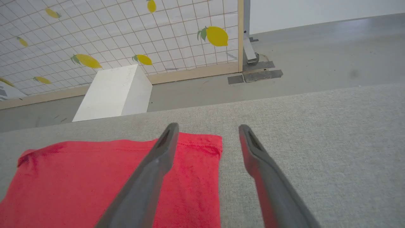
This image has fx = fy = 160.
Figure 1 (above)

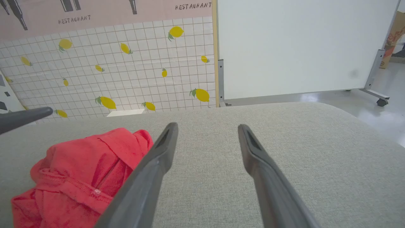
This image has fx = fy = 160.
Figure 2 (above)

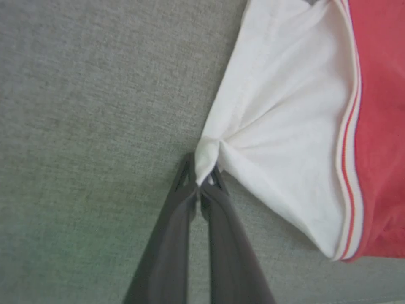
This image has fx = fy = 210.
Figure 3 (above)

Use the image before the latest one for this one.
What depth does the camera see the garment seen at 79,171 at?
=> About 18.2 cm.
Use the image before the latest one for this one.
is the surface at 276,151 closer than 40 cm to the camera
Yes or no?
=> Yes.
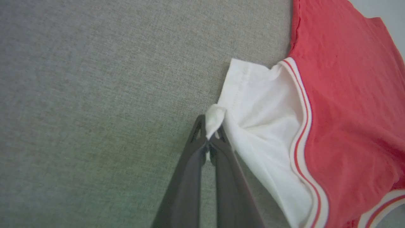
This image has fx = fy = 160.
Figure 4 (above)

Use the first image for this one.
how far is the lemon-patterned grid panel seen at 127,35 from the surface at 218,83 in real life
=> They're about 43.8 cm apart.
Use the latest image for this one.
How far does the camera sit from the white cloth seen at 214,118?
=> Somewhere near 10.3 cm.
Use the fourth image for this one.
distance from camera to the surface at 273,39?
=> 16.6 cm, roughly.
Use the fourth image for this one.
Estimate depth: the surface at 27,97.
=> Looks like 8.9 cm.
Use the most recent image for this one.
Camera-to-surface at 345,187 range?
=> About 16.1 cm from the camera.
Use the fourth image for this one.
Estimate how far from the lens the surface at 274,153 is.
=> It's roughly 13.8 cm from the lens.
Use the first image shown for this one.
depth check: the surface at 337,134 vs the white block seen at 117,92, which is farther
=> It would be the white block seen at 117,92.
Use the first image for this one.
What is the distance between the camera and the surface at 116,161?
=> Somewhere near 21.3 cm.
